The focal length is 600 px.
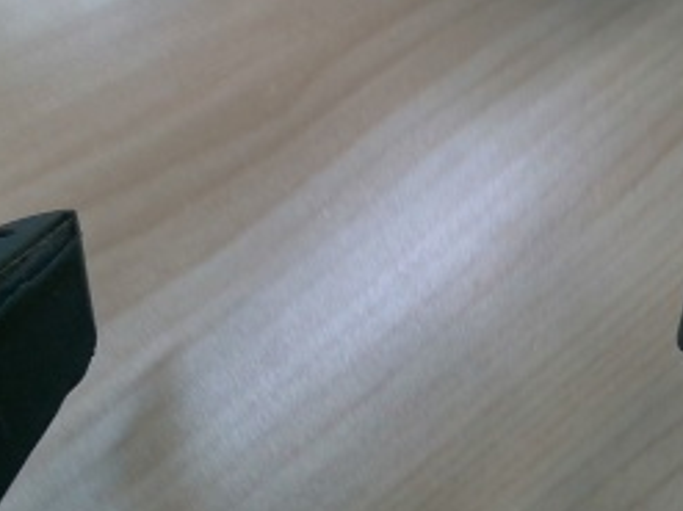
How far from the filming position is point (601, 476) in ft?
0.380

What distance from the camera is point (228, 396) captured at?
12.1cm

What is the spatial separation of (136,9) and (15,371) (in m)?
0.124

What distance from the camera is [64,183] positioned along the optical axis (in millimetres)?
140

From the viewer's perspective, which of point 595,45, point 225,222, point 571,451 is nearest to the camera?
point 571,451

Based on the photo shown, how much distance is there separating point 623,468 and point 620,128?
0.084 metres

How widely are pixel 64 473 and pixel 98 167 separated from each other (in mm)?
69

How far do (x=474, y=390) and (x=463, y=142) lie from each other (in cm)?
6.2

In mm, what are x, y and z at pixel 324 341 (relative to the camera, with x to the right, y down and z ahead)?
(-3, 18, 127)

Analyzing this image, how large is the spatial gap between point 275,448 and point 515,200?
7.8 cm

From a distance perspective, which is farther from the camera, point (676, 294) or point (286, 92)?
point (286, 92)

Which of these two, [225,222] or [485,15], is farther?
[485,15]

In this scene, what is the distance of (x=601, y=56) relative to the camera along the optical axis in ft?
0.537

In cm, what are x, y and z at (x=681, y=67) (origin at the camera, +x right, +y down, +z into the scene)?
(9.4, -5.2, 16.3)

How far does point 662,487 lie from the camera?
11.5 centimetres

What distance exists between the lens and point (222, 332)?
4.98 inches

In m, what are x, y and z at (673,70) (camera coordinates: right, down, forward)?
(0.091, -0.051, 0.162)

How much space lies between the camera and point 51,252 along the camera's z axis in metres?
0.083

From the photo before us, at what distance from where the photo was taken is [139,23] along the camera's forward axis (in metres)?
0.163

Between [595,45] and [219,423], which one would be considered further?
[595,45]

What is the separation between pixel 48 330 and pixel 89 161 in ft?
0.241

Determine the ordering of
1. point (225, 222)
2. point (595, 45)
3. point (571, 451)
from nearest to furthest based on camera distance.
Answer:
1. point (571, 451)
2. point (225, 222)
3. point (595, 45)

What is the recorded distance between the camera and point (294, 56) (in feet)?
0.523
